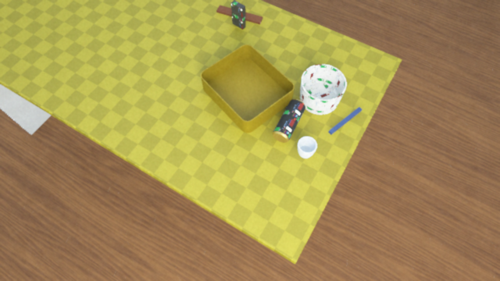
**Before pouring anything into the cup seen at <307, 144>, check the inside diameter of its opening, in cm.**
4.9 cm

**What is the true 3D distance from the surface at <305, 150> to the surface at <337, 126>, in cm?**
12.8 cm

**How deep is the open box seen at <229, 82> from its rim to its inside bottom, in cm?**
6.5 cm

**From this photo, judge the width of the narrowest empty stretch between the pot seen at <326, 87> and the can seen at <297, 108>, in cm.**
0.8 cm

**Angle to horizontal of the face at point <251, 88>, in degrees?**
0°

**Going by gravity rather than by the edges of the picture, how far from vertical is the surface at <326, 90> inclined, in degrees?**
89°

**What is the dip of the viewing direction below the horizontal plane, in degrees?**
63°

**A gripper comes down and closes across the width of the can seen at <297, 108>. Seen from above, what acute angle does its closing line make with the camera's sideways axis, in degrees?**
28°

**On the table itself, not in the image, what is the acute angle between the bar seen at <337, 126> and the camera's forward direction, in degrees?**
51°

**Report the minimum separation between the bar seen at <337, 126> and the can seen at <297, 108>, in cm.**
9.3 cm

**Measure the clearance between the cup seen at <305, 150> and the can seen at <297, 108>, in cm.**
3.0 cm

